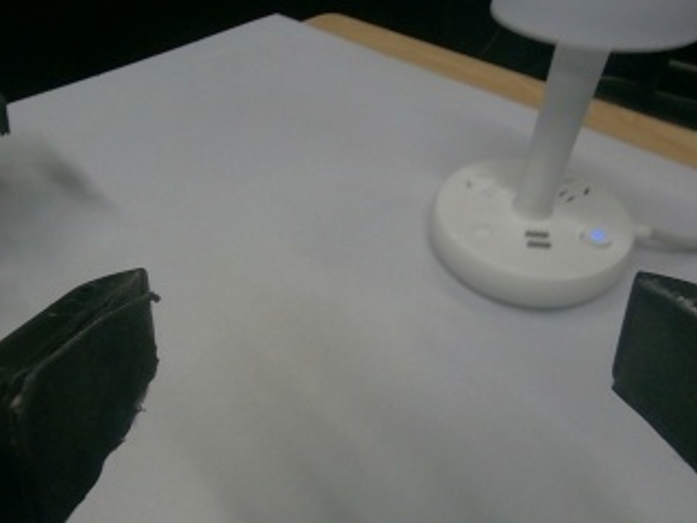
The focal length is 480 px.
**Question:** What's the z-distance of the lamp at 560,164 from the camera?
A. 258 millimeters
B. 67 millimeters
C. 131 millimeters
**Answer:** A

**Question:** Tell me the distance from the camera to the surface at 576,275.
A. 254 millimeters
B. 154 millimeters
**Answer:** A

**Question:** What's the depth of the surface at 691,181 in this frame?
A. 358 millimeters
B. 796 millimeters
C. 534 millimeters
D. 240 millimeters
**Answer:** A

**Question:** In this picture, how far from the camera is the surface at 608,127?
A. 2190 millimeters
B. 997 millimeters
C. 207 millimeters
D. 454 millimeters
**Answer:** D

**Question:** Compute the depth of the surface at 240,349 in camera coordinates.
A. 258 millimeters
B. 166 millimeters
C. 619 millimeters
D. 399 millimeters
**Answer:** A

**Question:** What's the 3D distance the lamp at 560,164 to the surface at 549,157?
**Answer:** 8 millimeters

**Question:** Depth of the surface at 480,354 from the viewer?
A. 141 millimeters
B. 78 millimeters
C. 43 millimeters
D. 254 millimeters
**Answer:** D

